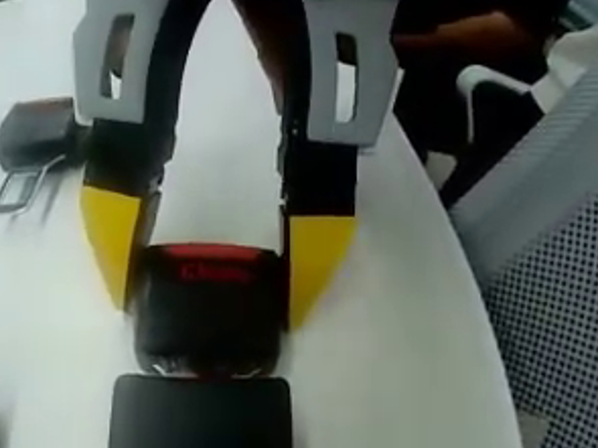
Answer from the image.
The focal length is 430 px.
1. Estimate how far the point at (345, 280) lies from the point at (307, 414) in the physical scene. In centimeters, please. Answer in a sentence.
The point at (307, 414) and the point at (345, 280) are 6.3 centimeters apart.
2. Which is closer to the camera if you compare the point at (339, 146) and the point at (345, 280)? Answer in a sentence.
Of the point at (339, 146) and the point at (345, 280), the lower depth value goes to the point at (339, 146).
3. Check: the point at (489, 327) nearer than 30 centimeters to camera?
yes
